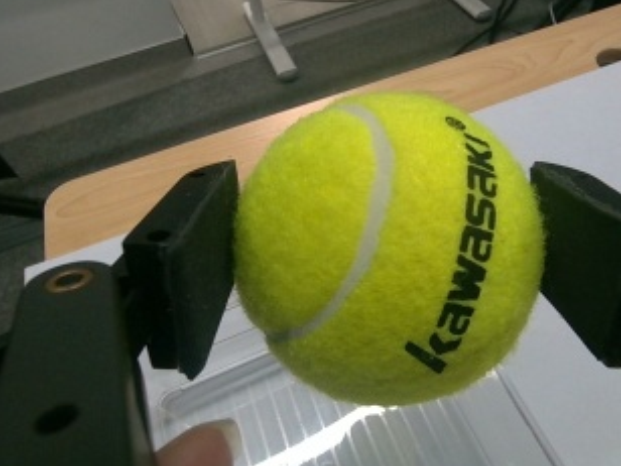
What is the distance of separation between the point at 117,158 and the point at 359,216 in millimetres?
1512

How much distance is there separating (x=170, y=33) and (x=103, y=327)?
1.922 metres

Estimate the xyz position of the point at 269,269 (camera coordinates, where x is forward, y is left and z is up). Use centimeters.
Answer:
(9.4, 0.8, -0.8)

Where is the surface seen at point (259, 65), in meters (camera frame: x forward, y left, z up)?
(1.659, 0.189, 0.626)

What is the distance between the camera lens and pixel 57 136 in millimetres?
1537

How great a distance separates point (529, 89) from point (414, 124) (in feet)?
1.272

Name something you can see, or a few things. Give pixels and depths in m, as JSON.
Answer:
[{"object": "ball", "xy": [390, 249], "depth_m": 0.080}]

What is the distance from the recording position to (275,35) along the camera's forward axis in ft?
5.589

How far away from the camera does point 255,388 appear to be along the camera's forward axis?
25.1 cm

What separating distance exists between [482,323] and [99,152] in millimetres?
1581

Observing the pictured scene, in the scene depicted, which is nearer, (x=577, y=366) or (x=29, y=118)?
(x=577, y=366)

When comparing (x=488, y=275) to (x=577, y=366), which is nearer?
(x=488, y=275)

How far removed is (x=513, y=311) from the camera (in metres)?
0.085

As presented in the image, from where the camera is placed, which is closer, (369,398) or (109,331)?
(109,331)

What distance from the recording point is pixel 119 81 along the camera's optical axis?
5.521ft

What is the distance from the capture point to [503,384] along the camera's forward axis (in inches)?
9.09

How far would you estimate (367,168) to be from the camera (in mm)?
83

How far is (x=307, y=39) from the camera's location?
1.731 m
